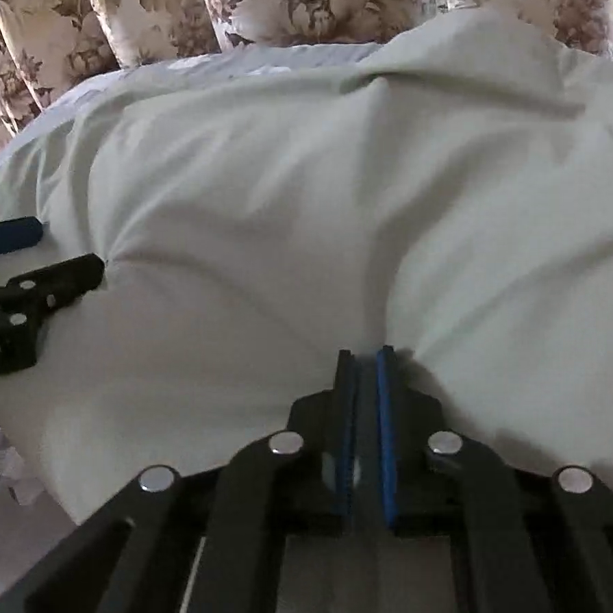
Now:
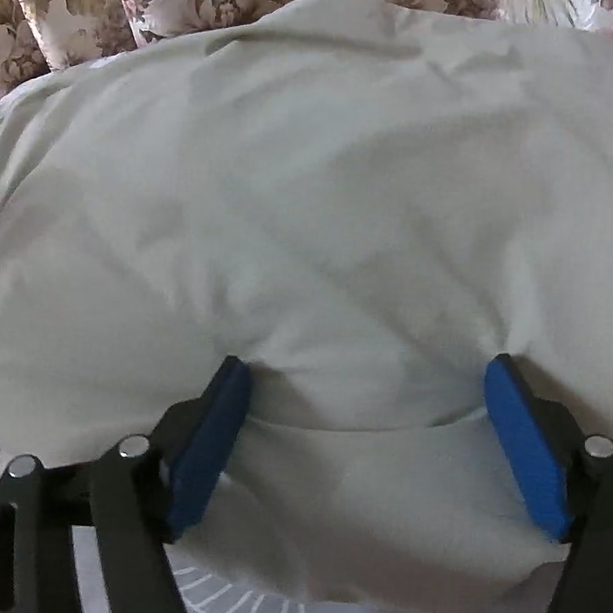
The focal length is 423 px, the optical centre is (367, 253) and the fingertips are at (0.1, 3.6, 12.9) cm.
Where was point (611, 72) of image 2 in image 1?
out of view
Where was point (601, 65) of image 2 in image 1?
out of view
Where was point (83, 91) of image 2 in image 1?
[186, 105]
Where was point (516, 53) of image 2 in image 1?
out of view
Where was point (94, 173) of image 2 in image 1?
[219, 201]
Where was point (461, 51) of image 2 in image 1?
out of view
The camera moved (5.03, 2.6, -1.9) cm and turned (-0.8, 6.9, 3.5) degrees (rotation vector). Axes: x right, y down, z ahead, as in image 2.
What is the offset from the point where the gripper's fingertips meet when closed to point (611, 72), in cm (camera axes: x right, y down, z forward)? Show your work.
In image 1: out of view, so can't triangulate
Depth ~ 17.5 cm
Right of the camera ~ 12.5 cm
Down from the camera ~ -9.2 cm
Offset = (right, down, depth) - fingertips = (12.5, -9.2, 17.5) - (0.1, 3.6, 12.9) = (12.4, -12.8, 4.6) cm
If I closed now, would that point be between the fingertips? no
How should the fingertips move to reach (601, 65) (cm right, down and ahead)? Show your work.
In image 1: out of view, so can't triangulate
Depth ~ 17.6 cm
Right of the camera ~ 12.0 cm
Down from the camera ~ -9.6 cm
Offset = (right, down, depth) - fingertips = (12.0, -9.6, 17.6) - (0.1, 3.6, 12.9) = (11.9, -13.2, 4.7) cm
If I closed now, would that point be between the fingertips? no
